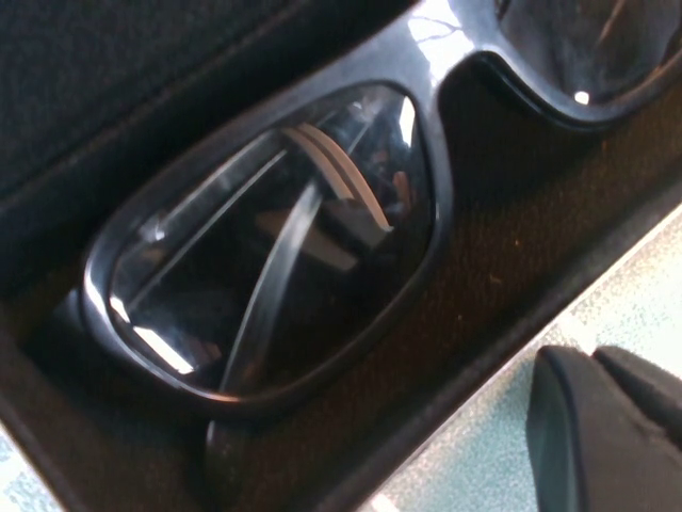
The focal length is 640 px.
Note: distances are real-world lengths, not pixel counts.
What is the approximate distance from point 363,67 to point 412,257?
0.03 metres

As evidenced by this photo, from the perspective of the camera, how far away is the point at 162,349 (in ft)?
0.29

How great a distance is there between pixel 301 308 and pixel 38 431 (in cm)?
3.6

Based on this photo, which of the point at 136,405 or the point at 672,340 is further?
the point at 672,340

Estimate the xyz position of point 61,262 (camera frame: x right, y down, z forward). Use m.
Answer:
(-0.037, -0.001, 0.087)

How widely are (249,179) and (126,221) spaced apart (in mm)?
17

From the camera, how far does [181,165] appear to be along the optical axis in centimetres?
8.6

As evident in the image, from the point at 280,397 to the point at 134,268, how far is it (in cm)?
2.6

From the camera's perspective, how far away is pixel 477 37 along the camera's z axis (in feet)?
0.31

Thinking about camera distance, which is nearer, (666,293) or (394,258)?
(394,258)

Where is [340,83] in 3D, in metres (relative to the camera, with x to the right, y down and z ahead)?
(0.000, -0.026, 0.092)

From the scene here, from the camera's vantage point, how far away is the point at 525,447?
116mm

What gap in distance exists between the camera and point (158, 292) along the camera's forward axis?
0.09m

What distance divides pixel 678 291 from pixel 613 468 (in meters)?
0.06

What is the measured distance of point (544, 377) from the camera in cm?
10.3

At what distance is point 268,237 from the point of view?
91 millimetres

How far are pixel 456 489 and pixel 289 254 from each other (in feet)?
0.17

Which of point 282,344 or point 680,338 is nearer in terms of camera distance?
point 282,344

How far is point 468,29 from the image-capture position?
96mm

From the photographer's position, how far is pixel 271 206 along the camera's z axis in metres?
0.09

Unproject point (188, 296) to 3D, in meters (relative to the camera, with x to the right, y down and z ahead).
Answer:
(-0.021, 0.004, 0.089)
